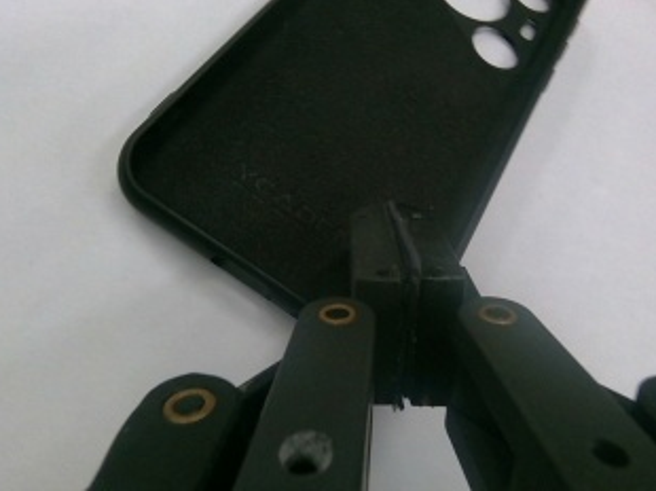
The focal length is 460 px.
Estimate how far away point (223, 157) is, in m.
0.10
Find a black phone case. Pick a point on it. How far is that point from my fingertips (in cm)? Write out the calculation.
Where the fingertips would meet: at (381, 245), depth: about 11.2 cm
Black phone case: at (345, 113), depth: about 11.8 cm
Forward = object depth - fingertip depth = 11.8 - 11.2 = 0.6 cm
Right of the fingertips: about -0.9 cm
Down from the fingertips: about -3.4 cm
Distance = sqrt(forward^2 + right^2 + down^2) = sqrt(0.6^2 + (-0.9)^2 + (-3.4)^2) = 3.6 cm
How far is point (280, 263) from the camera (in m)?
0.10
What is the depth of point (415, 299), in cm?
7.6
